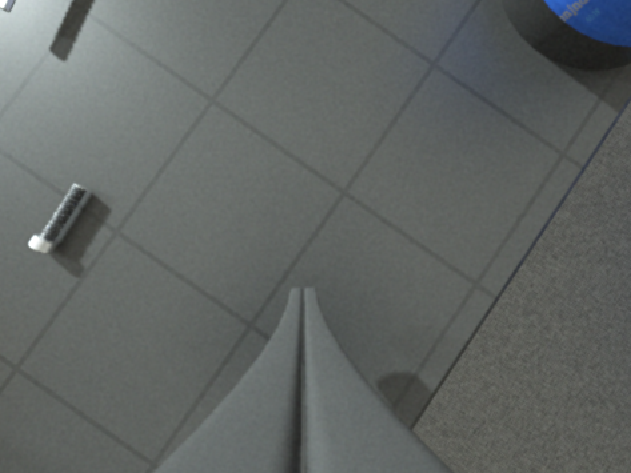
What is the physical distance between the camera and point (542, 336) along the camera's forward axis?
1.029 metres

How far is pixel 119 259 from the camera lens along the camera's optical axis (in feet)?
0.388

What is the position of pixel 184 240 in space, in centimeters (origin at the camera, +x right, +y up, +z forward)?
(-3.9, -0.1, 11.9)

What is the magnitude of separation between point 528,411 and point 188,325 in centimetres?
115.3

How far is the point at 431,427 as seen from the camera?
1.017 m

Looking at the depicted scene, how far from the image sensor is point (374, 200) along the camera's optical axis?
0.395 feet

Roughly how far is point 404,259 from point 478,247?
0.023 meters

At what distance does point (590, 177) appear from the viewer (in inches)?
41.05

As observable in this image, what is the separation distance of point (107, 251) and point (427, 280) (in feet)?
0.312

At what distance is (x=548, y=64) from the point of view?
12.3 centimetres

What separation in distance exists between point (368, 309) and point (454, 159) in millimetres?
52

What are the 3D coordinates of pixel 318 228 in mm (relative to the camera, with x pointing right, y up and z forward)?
(1, 2, 120)

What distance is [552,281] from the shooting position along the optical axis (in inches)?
40.69

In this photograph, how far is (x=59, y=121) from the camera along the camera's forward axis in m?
0.119
